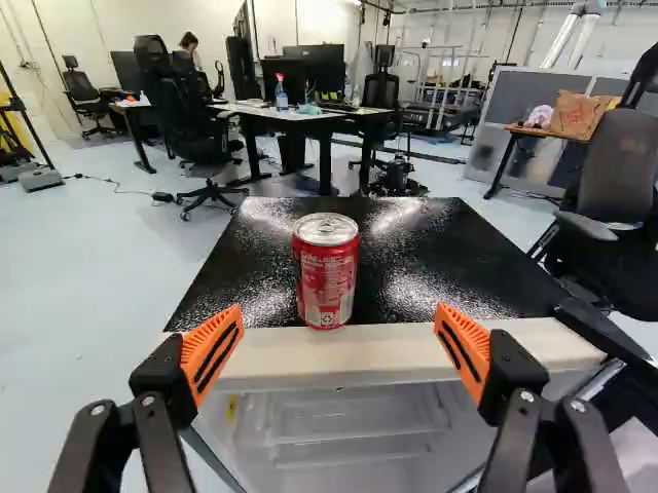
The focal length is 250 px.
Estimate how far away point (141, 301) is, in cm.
130.2
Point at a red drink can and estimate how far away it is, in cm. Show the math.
Position in the image: (325, 271)
Edge pixels: (298, 271), (356, 271)
Size in the image = 356 - 298 = 58 px
Real size ≈ 5.0 cm
Depth = focal length * real size / size in the image = 250 * 5.0 / 58 = 21.6 cm
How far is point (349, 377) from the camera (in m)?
0.208
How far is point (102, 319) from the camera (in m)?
1.192
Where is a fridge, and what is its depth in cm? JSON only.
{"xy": [411, 344], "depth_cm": 23.0}
